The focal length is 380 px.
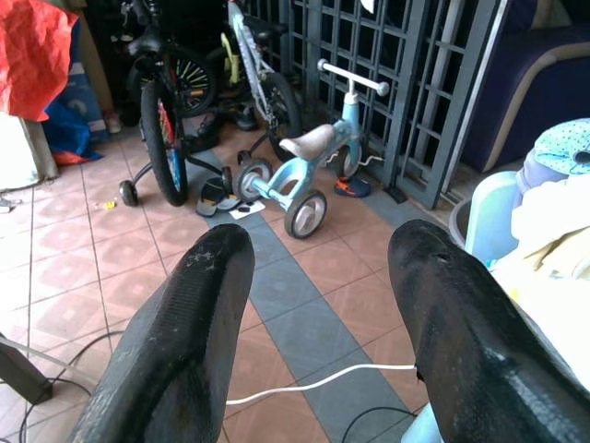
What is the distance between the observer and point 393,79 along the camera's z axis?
1.295 meters

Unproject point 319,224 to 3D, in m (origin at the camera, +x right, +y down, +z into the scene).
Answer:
(0.069, 0.012, 1.249)

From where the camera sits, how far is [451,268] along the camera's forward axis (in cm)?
7.2

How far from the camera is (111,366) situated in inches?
2.34

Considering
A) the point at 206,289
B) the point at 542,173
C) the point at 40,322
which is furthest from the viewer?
the point at 40,322

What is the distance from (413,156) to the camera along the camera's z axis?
136.5cm

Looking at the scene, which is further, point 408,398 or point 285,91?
point 285,91

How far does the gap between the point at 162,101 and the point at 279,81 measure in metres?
0.433

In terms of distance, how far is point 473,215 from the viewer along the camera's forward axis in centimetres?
46.1

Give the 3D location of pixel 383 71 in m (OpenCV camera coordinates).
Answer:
(0.298, -0.521, 1.305)

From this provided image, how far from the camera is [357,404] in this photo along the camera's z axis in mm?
869

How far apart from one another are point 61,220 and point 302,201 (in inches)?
33.99

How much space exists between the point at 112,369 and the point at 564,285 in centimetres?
31.5

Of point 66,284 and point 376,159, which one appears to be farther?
point 376,159

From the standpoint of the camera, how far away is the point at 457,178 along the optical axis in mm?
1474

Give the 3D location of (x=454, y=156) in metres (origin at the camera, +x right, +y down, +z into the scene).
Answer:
(0.513, -0.213, 1.234)

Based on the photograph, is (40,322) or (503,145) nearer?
(40,322)

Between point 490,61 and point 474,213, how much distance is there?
0.835m

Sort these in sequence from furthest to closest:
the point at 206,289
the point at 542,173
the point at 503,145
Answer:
1. the point at 503,145
2. the point at 542,173
3. the point at 206,289

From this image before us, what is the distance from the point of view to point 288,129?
1.492 m

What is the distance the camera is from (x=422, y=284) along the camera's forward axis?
0.080 m

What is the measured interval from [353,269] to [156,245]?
0.642 meters

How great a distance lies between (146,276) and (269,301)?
15.22 inches
